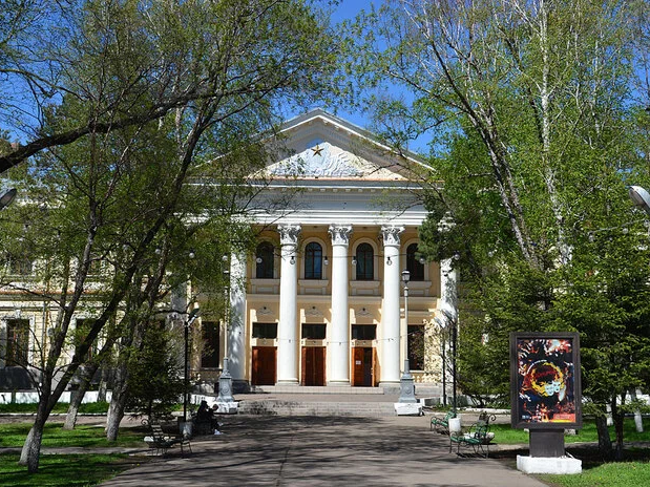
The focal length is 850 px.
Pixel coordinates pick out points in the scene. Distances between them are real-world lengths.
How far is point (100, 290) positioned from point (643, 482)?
15480 mm

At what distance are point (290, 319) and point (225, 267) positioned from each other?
18.7m

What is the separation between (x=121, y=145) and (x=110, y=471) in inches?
279

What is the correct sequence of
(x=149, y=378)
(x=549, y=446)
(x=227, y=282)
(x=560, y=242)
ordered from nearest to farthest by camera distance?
(x=549, y=446) < (x=560, y=242) < (x=149, y=378) < (x=227, y=282)

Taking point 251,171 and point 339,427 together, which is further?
point 339,427

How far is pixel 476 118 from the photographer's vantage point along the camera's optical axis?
22.9 m

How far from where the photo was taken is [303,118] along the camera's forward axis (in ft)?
162

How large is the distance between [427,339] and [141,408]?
2126 cm

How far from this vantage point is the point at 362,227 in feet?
173

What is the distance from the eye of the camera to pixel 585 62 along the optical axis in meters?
25.8

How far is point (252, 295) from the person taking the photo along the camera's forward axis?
5357 cm

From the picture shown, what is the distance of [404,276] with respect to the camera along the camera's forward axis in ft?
127

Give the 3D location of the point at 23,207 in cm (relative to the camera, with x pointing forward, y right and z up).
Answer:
(2403, -847, 102)

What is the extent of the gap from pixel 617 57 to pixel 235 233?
13085 mm

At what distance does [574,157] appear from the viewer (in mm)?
22984

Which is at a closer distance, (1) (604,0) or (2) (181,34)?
(2) (181,34)

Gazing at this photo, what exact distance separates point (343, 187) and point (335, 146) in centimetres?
259

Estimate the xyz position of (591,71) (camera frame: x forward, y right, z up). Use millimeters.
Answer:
(26198, 8252, 5312)

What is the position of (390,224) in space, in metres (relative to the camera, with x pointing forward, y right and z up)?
(50.73, 3.89, 1.16)

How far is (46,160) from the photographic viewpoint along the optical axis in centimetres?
2010

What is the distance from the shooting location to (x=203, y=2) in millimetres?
20058

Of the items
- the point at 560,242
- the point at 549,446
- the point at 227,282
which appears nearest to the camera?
the point at 549,446

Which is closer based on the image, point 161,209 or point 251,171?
point 161,209
